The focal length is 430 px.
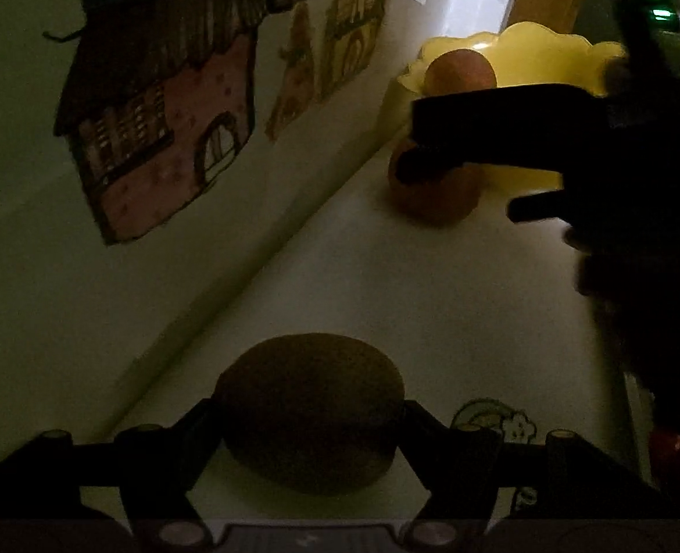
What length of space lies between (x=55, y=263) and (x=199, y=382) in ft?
0.306

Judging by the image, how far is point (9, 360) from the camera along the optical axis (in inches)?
3.30

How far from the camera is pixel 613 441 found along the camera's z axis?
0.195 metres

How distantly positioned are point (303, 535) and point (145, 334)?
10.8 cm

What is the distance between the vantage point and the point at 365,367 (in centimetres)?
12.6

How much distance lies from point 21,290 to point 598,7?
79.1cm

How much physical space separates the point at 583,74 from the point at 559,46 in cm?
3.8

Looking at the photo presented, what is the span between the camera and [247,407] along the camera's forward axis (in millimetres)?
120

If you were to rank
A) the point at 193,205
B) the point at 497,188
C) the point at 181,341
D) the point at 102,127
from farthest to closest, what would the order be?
the point at 497,188, the point at 181,341, the point at 193,205, the point at 102,127

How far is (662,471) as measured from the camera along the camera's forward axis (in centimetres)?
17.1

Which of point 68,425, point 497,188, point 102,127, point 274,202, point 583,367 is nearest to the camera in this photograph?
point 102,127

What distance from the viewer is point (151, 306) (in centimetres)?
13.9

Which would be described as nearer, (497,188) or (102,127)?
(102,127)

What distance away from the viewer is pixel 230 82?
129 millimetres

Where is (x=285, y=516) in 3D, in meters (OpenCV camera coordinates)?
(-0.019, 0.089, 0.141)

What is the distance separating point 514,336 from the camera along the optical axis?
23.7 cm

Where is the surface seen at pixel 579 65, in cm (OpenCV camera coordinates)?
(24.0, -21.1, 34.4)

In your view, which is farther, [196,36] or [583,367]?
[583,367]

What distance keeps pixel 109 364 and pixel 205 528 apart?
91mm

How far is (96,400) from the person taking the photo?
0.126 m

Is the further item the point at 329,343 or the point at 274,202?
the point at 274,202

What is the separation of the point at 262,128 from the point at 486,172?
23.4cm

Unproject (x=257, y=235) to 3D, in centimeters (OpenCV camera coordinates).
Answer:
(-3.8, -2.0, 20.0)
